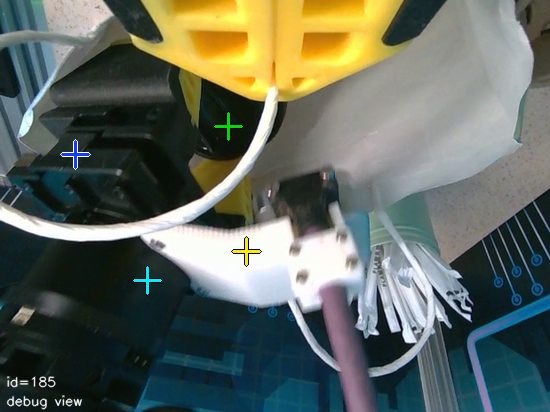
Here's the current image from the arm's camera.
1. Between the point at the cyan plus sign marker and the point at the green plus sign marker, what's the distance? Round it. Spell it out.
eleven centimetres
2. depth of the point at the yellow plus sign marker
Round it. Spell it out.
eleven centimetres
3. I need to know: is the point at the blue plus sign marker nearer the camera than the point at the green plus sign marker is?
yes
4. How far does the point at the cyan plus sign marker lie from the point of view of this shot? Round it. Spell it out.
twelve centimetres
